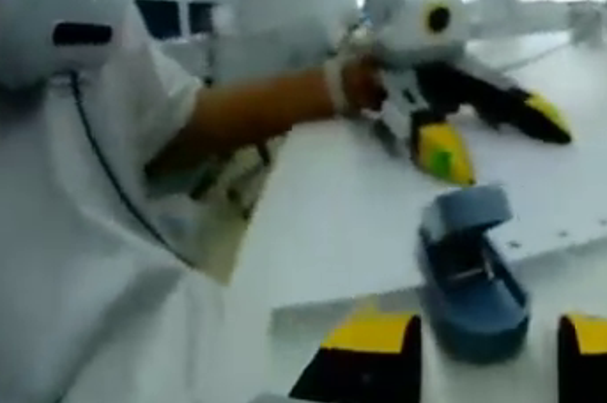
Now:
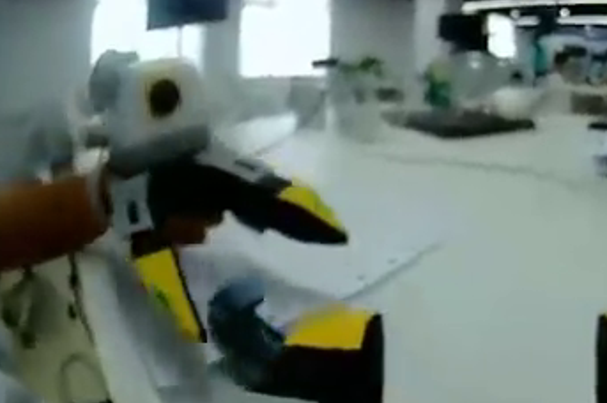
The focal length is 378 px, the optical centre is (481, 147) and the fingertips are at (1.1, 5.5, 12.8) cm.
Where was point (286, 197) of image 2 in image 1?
[530, 105]
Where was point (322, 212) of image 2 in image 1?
[559, 122]
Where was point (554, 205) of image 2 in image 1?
out of view
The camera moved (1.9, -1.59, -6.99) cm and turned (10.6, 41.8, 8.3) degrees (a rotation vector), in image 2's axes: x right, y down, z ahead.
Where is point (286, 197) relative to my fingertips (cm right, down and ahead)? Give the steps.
Match in image 1: (530, 105)
Lens distortion: too large to triangulate
Depth by eye ≈ 18.5 cm
Right of the camera ≈ -10.7 cm
Down from the camera ≈ 2.8 cm
From the fingertips = (right, down, depth) − fingertips = (-10.7, 2.8, 18.5) − (1.1, 5.5, 12.8) = (-11.8, -2.7, 5.7) cm
If I closed now, would that point be between the fingertips? no
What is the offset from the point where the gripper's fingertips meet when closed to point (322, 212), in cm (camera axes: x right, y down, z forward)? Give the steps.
Match in image 1: (559, 122)
Lens distortion: too large to triangulate
Depth by eye ≈ 19.0 cm
Right of the camera ≈ -8.6 cm
Down from the camera ≈ 3.6 cm
From the fingertips = (right, down, depth) − fingertips = (-8.6, 3.6, 19.0) − (1.1, 5.5, 12.8) = (-9.7, -1.9, 6.2) cm
If I closed now, would that point be between the fingertips? no
